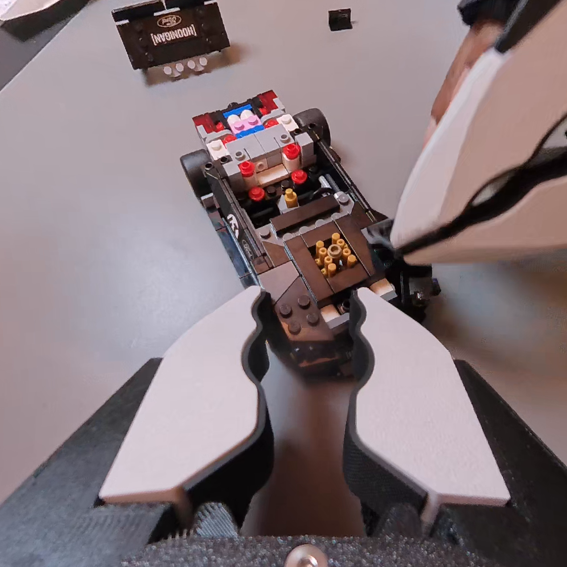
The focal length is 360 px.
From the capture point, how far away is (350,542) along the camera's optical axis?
48 millimetres

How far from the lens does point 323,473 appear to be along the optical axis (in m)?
0.14

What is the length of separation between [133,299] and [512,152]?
6.61 inches

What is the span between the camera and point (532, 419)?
0.14 meters

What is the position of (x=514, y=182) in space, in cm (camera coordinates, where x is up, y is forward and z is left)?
(3.0, 10.7, -7.1)

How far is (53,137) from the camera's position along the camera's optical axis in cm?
24.8

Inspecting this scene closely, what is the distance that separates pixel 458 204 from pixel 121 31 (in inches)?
9.73

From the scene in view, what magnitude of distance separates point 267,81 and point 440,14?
14.2 cm

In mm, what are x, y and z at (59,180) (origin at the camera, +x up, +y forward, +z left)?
(58, 229, 128)

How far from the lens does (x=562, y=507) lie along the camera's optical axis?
53mm

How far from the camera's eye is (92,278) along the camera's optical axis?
194 millimetres

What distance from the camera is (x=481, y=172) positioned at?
99 millimetres

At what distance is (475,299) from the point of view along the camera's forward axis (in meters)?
0.17

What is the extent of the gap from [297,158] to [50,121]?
17.3 cm

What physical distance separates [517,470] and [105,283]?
190 millimetres

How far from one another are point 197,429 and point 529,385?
0.14m

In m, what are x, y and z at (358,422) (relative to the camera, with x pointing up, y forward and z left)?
(-0.030, 0.072, -0.016)

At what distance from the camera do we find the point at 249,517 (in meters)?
0.13
